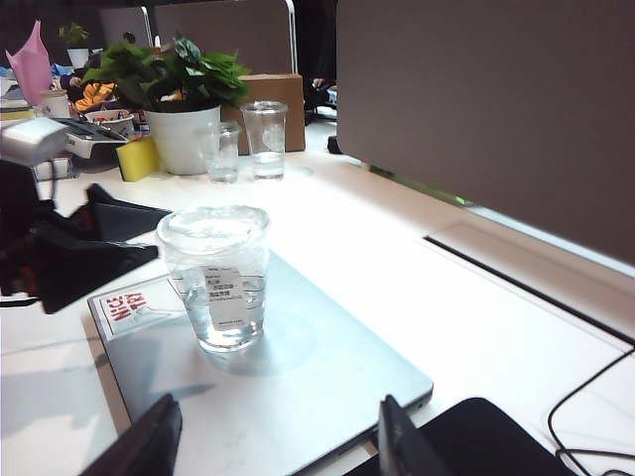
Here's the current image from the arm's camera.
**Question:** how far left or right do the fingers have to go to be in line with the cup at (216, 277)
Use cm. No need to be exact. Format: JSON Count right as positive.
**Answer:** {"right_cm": -9}

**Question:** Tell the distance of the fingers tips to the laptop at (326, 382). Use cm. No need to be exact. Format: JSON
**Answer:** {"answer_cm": 31}

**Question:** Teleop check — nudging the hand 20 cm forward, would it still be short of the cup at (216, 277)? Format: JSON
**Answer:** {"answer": true}

